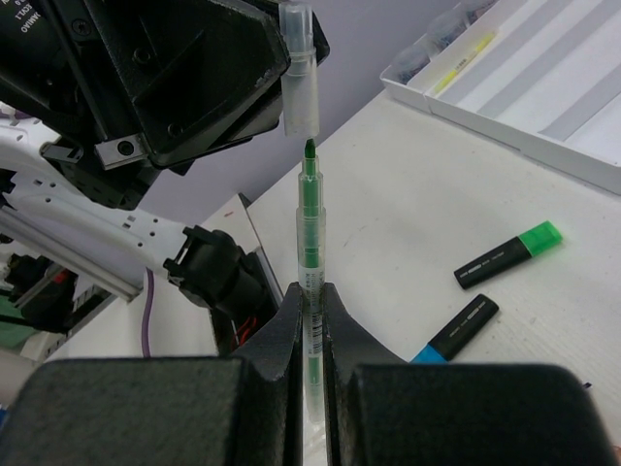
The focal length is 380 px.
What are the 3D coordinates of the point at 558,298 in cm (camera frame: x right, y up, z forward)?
(21.7, -5.4, 34.1)

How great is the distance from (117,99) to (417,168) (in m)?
0.45

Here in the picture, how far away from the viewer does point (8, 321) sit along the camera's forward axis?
5.267ft

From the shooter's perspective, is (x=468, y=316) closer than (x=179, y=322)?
Yes

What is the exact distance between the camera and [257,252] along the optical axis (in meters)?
0.63

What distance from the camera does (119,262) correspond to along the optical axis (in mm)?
745

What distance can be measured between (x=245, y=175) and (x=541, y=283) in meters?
0.57

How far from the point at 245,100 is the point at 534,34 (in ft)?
2.04

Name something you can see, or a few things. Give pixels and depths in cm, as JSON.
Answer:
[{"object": "yellow pen", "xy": [464, 60], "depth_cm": 61.1}, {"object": "green-capped highlighter", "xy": [508, 254], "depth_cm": 37.6}]

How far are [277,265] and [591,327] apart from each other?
0.40 metres

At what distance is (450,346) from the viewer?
35.6cm

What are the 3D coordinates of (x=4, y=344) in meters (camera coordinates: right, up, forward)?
(-2.043, -0.684, 2.454)

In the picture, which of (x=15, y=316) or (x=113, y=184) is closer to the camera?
(x=113, y=184)

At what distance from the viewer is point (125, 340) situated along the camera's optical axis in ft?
2.32

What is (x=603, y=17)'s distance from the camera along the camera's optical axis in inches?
19.67

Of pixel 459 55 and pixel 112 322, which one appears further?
pixel 112 322

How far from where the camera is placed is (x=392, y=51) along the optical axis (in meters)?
0.73

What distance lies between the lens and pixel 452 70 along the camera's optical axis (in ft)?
2.01
